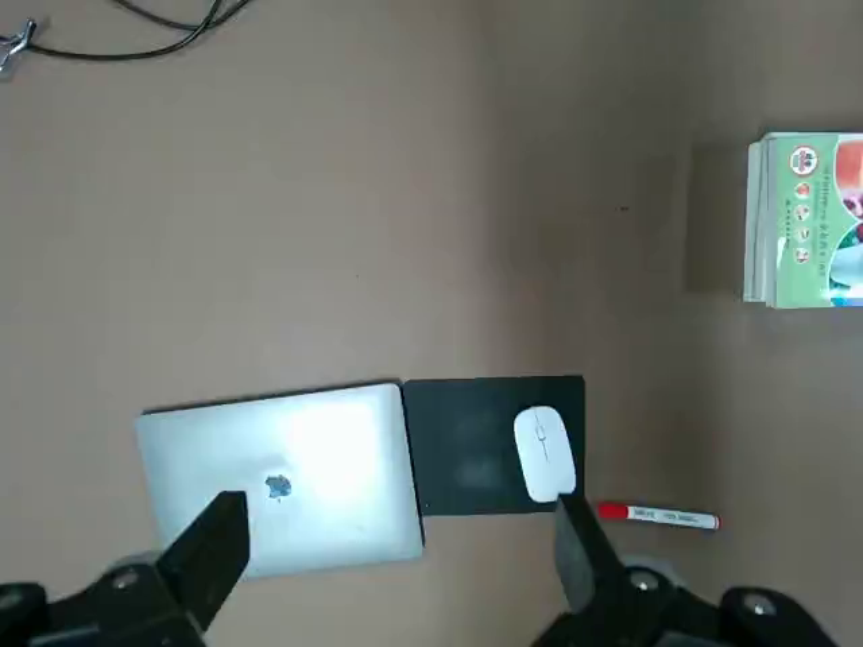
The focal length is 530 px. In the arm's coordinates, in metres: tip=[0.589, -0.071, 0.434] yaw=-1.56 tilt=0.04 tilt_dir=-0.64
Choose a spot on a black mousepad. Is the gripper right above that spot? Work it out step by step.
Black mousepad: pixel (460, 418)
Going straight down, the gripper lands at: (424, 338)
Gap right in the image ~ 0.041 m
Gap up in the image ~ -0.092 m
Image right, in the arm's axes = (cos(yaw), sin(yaw)) = (cos(-1.56), sin(-1.56)) = (0.011, -1.000)
Image up, in the arm's axes = (-sin(yaw), cos(yaw)) = (1.000, 0.011)
Move = gap right * image right + gap up * image up = 0.041 * (0.011, -1.000) + (-0.092) * (1.000, 0.011) = (-0.092, -0.042) m
Target = tip + move = (0.589, -0.071) + (-0.092, -0.042) = (0.497, -0.113) m
Length of the move = sqrt((-0.092)**2 + (-0.042)**2) = 0.101 m
Lined up (within 0.02 m)? 0.101 >= 0.02, so no
